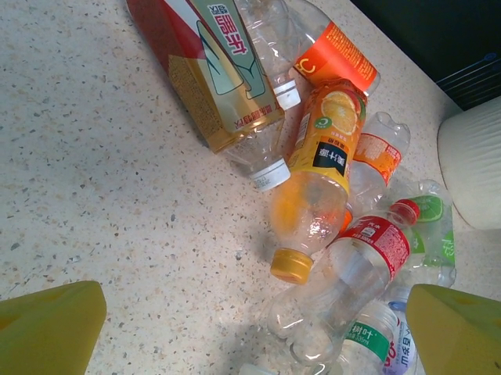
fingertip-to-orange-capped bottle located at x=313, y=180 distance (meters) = 0.17
